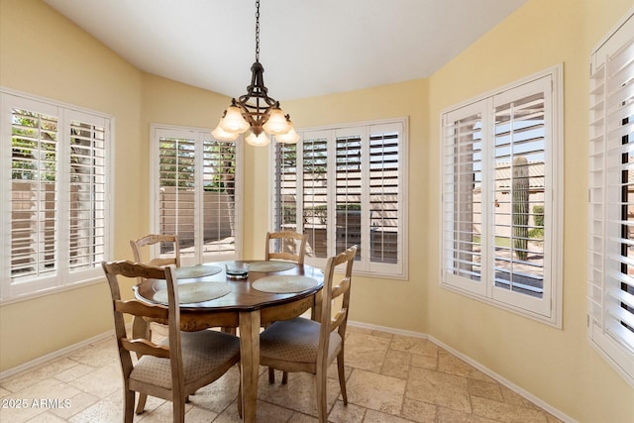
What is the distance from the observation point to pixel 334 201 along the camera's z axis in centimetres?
339

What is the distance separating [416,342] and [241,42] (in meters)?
3.25

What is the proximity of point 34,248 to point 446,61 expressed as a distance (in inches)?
152

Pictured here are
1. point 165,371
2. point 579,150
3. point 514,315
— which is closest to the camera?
point 165,371

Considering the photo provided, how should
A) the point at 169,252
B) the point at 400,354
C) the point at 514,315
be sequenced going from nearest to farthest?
the point at 514,315
the point at 400,354
the point at 169,252

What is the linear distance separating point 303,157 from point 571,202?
2505 mm

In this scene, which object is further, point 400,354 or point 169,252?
point 169,252

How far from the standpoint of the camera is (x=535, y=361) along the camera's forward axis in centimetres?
202

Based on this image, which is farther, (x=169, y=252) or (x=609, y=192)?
(x=169, y=252)

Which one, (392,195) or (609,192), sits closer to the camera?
(609,192)

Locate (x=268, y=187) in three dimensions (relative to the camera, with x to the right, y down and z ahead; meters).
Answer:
(-0.61, -0.30, 3.77)

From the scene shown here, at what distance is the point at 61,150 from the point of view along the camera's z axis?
2.58 m

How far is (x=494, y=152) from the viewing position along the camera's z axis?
228 cm

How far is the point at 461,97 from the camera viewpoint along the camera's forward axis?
2.60 metres

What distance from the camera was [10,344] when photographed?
228 centimetres

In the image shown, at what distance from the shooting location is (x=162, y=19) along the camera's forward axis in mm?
2410

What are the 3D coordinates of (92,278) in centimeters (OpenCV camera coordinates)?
(-214, 64, 284)

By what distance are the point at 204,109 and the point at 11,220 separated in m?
2.09

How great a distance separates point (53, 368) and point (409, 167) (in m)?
3.57

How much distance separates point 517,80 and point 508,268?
1.35 m

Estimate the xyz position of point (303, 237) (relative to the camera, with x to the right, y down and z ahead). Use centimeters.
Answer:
(-12, 24, 273)

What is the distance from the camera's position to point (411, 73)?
294 centimetres

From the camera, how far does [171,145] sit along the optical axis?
3.43 metres
